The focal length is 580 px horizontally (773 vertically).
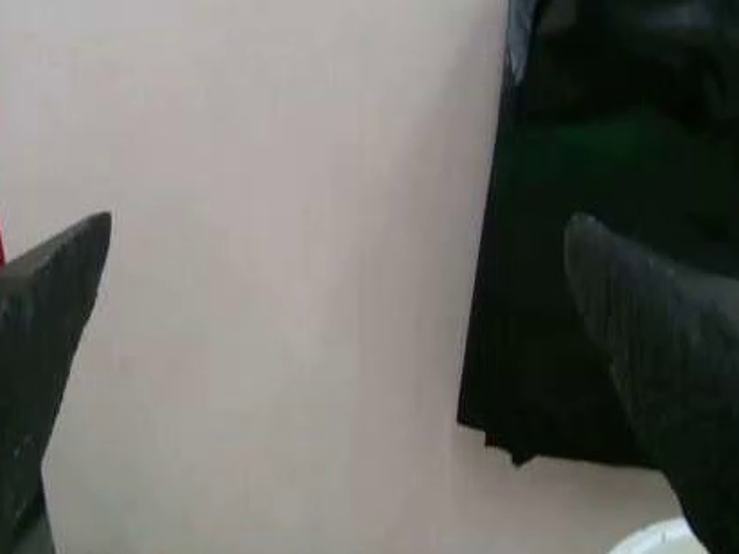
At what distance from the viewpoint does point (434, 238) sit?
51.6cm

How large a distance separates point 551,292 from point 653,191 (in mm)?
87

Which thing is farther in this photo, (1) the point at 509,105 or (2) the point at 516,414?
(2) the point at 516,414

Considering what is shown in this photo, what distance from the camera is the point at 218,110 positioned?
476 mm

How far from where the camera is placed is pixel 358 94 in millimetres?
477

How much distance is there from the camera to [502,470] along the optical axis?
1.948 feet

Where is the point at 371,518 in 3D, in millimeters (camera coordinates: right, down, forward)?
(1, 183, 607)

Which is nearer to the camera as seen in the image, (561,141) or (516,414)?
(561,141)

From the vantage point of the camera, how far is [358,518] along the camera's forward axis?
607mm

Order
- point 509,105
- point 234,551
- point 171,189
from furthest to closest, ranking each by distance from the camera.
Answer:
point 234,551, point 171,189, point 509,105

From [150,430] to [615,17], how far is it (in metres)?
0.484

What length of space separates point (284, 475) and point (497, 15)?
0.377 metres

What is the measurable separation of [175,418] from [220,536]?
0.377 ft

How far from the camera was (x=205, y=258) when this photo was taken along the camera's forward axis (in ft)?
1.695

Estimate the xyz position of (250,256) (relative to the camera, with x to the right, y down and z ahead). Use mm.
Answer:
(-106, -14, 518)

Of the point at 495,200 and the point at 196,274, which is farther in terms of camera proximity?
the point at 196,274

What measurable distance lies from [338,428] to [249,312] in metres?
0.124

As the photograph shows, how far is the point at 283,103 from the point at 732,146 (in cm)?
32.3

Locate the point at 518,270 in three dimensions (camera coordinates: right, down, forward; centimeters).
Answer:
(11.1, -0.4, 45.7)

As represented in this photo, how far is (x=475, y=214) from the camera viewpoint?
1.679 feet

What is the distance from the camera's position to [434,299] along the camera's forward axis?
0.534m

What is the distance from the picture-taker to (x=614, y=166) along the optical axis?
1.414 ft

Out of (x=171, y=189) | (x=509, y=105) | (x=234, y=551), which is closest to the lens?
(x=509, y=105)
